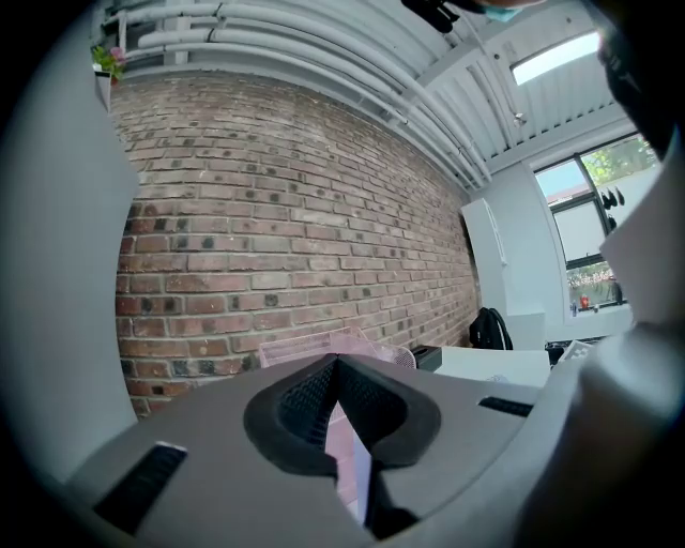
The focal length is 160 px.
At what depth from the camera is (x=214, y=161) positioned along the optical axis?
41.4 centimetres

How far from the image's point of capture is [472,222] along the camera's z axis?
135.0 cm

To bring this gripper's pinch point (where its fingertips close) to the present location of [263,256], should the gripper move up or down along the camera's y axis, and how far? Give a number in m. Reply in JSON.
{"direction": "up", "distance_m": 0.106}

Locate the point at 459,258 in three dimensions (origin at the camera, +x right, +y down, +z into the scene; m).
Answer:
(1.057, -0.136, 1.252)

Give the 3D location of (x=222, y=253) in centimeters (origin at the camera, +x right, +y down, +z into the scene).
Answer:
(-34.3, -6.0, 40.6)

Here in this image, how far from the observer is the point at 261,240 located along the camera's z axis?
1.545 ft

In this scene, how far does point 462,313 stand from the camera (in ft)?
3.667

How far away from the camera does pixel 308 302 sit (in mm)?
517

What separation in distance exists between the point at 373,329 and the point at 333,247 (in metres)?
0.360

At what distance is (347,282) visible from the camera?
0.605 meters

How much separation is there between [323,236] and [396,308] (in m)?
0.459

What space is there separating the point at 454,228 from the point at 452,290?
659 mm

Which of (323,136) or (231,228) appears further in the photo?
(323,136)

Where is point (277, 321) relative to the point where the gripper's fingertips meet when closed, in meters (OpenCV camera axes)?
(-0.196, 0.090, 0.346)

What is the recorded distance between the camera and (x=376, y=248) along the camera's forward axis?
71.5 cm

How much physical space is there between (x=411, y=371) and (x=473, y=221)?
1919 mm

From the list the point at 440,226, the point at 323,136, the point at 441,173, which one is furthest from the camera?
the point at 441,173

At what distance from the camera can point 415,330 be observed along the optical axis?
0.767 meters

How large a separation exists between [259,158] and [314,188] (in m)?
0.245

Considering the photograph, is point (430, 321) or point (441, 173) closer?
point (430, 321)

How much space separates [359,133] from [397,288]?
1.005m

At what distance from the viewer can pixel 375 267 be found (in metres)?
0.692

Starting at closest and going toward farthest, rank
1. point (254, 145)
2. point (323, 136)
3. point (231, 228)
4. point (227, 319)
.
point (227, 319)
point (231, 228)
point (254, 145)
point (323, 136)

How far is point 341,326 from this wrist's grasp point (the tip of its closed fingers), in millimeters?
471

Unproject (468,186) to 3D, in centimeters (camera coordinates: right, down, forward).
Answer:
(201.4, -137.9, 199.1)

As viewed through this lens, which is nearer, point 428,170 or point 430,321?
point 430,321

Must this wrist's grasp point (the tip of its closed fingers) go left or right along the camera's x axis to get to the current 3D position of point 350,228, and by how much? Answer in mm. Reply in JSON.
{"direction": "right", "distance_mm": 32}
